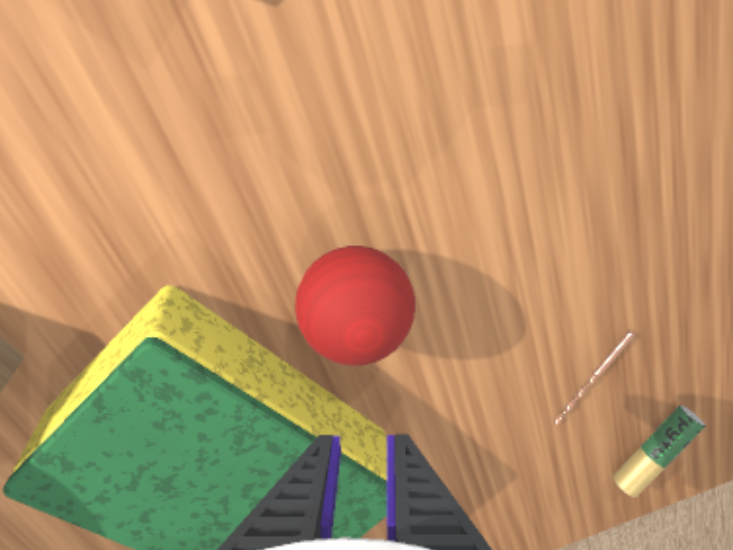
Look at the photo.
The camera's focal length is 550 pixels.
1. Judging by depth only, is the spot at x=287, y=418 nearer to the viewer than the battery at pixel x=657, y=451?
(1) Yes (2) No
1
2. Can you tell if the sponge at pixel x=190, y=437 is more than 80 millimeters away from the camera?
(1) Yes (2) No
1
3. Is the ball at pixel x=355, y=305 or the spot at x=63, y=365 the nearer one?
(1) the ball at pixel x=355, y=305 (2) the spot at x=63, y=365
1
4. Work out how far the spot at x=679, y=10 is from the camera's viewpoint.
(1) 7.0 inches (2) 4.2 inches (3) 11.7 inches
1
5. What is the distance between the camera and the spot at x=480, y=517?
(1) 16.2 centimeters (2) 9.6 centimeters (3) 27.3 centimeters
3
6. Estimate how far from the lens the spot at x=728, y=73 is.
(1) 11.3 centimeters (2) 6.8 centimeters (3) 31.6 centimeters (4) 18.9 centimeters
4
